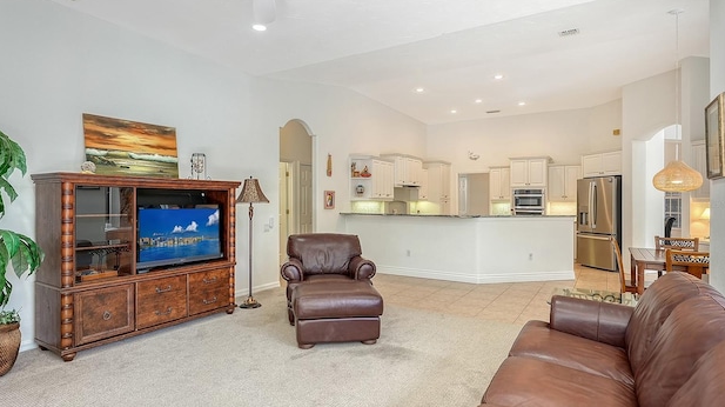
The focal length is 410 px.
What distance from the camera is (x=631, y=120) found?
6.92 m

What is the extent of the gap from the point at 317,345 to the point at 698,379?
2800 millimetres

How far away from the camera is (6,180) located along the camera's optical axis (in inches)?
125

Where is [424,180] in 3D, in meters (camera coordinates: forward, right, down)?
(9.78, 1.48, -0.55)

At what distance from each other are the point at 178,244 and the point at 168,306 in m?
0.63

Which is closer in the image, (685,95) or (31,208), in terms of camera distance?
(31,208)

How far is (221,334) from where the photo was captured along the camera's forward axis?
3.91m

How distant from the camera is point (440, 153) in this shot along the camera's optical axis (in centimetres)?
1036

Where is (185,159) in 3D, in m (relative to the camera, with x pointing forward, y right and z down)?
(4.85, -2.10, -0.52)

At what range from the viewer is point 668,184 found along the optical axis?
441 cm

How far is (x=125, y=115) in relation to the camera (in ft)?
14.0

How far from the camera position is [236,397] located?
8.67 ft

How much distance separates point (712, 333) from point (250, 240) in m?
4.53

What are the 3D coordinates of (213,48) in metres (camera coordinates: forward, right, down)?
(4.81, -1.75, -1.81)

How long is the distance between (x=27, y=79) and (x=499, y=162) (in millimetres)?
8630

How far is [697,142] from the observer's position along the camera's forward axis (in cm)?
550

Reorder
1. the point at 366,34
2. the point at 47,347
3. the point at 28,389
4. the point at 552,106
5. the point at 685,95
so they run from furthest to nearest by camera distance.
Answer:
1. the point at 552,106
2. the point at 685,95
3. the point at 366,34
4. the point at 47,347
5. the point at 28,389

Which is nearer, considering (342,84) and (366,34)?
(366,34)

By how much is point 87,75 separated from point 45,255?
1.75m

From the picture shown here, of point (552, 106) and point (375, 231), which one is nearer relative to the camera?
point (375, 231)

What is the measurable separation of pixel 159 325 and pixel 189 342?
1.46ft

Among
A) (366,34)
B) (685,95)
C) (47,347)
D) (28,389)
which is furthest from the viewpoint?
(685,95)

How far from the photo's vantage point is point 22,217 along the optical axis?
3.53 meters
